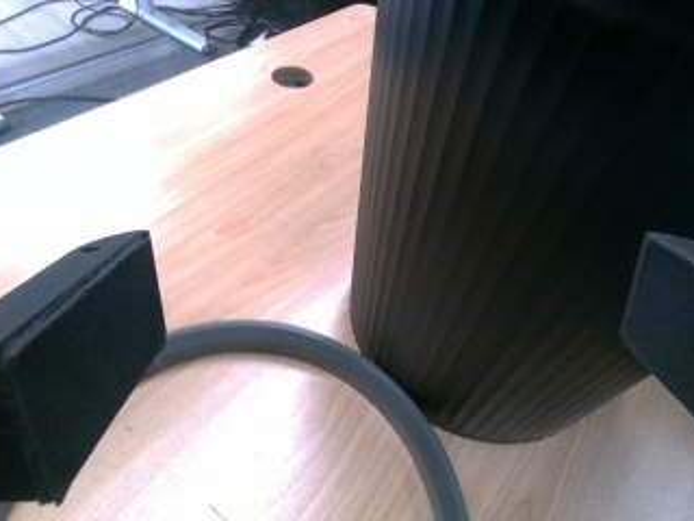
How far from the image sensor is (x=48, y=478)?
0.209 ft

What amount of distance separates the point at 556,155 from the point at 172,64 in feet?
6.08

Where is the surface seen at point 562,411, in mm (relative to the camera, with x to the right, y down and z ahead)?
(115, 80, 244)

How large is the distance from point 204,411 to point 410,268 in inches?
6.48

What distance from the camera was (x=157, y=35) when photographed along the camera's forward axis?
6.034 ft

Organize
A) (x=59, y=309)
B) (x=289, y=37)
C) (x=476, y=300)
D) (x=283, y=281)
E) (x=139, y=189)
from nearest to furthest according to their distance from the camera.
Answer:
(x=59, y=309), (x=476, y=300), (x=283, y=281), (x=139, y=189), (x=289, y=37)

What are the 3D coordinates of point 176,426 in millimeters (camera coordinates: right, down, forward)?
(-101, 99, 284)

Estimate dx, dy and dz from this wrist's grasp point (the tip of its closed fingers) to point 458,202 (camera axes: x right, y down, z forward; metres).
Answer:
(0.032, -0.016, 0.064)

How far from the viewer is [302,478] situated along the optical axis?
10.71 inches

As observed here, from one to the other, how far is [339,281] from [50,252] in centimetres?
21.6

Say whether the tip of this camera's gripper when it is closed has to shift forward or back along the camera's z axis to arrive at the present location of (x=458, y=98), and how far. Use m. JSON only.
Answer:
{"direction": "forward", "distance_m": 0.039}

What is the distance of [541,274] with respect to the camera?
167 mm

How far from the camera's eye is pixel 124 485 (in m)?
0.26

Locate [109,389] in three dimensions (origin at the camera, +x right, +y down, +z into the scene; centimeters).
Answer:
(-3.8, 2.1, 7.7)

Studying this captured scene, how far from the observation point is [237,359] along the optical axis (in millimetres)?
316

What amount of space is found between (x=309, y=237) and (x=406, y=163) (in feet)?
0.70

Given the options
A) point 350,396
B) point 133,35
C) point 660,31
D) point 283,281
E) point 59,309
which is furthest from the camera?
point 133,35

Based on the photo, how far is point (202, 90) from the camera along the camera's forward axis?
20.30 inches

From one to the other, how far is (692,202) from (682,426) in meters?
0.27

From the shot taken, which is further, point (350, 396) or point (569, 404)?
point (350, 396)

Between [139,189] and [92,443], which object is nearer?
[92,443]

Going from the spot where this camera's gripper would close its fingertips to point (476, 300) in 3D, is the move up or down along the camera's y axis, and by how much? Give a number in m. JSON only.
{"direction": "down", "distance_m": 0.022}

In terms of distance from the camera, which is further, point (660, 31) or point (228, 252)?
point (228, 252)

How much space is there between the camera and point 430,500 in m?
0.27

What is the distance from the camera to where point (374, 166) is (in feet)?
0.72

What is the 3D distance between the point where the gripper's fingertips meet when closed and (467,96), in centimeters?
6.5

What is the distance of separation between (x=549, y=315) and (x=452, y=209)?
0.186 feet
